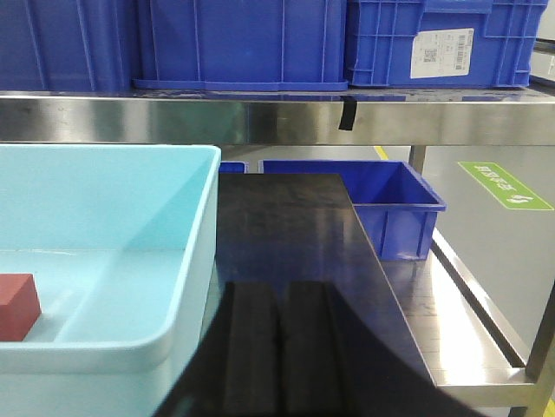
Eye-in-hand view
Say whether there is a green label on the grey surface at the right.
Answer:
Yes, there is a green label there.
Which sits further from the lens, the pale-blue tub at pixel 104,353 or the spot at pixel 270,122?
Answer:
spot at pixel 270,122
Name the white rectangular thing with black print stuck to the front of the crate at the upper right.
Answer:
It is a printed label.
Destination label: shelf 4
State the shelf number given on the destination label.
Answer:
The destination label gives shelf 4.
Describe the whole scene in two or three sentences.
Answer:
A pale-blue open container with a reddish block-like item inside stands at the left, beside a dark, shiny surface with metal edges. Several blue plastic crates are behind it, some on a raised metal-edged surface and one lower down. A dark, blurry gripper reaches in from the bottom of the photo.
